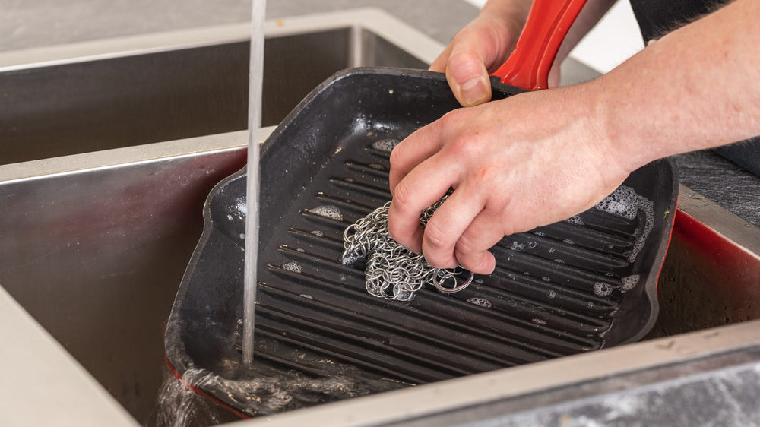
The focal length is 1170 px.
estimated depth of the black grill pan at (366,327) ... 65.5cm
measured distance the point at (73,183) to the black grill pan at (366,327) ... 20.7cm
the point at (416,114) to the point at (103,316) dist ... 24.5cm
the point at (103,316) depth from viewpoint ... 75.5cm
